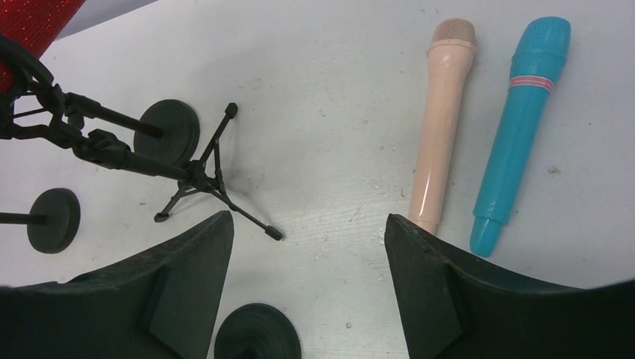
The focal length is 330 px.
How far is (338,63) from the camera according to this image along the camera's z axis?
1.366 feet

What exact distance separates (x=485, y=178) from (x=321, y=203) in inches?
7.02

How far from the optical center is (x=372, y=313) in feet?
1.147

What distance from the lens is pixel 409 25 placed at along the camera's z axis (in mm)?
392

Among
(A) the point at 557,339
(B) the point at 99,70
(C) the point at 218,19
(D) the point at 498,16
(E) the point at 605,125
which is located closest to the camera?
(A) the point at 557,339

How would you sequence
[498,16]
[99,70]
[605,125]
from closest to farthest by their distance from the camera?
[605,125] → [498,16] → [99,70]

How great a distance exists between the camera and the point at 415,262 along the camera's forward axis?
105mm

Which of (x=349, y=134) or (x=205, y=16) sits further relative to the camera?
(x=205, y=16)

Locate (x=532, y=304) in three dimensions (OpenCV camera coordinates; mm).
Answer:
(34, 19, 50)

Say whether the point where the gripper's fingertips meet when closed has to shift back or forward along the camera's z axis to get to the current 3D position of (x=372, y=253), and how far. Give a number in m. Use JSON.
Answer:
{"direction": "forward", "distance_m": 0.211}

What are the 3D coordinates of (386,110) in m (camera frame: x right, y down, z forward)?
(0.085, -0.081, 0.384)

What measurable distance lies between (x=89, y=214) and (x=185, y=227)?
20.0 cm

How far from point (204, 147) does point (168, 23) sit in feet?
0.793

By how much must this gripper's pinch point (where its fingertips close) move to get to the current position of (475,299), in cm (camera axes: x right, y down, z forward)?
(3.7, 0.7, -8.2)

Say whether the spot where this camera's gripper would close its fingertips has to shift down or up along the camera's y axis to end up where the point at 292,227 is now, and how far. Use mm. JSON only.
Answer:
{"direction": "down", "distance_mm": 41}

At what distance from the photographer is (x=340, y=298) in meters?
0.364

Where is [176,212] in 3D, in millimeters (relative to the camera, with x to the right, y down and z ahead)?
(-199, 49, 465)

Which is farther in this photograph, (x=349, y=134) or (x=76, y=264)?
(x=76, y=264)

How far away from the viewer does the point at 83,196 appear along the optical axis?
537 mm

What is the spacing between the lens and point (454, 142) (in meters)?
0.351

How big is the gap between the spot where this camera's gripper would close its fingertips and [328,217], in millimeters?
238

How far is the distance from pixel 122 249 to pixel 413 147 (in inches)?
17.49

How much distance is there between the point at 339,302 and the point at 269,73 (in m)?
0.311

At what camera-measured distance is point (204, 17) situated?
0.512 meters

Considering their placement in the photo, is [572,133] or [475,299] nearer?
[475,299]

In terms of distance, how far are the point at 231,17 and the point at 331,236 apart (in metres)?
0.364

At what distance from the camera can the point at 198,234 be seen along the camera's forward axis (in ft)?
0.363
